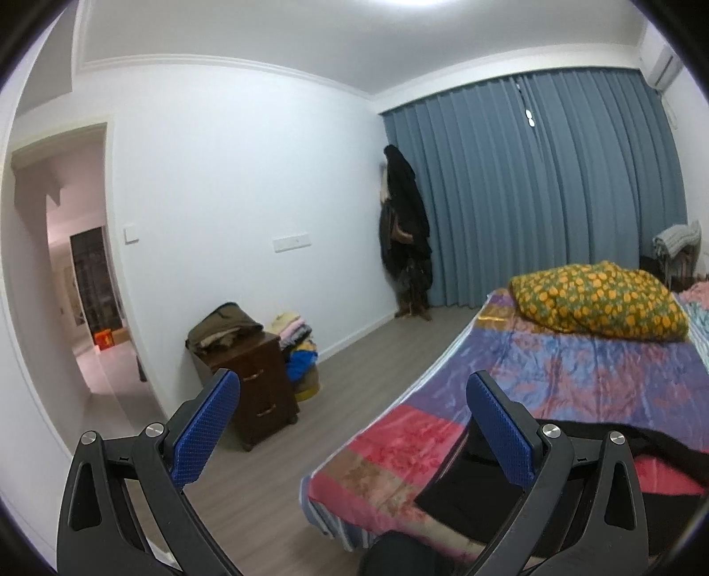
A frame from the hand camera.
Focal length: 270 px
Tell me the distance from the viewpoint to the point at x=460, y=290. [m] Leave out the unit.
2.85
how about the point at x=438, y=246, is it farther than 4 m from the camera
no
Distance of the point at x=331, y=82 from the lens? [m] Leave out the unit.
2.26
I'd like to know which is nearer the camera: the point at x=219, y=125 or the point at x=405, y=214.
point at x=219, y=125
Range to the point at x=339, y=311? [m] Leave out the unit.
2.47
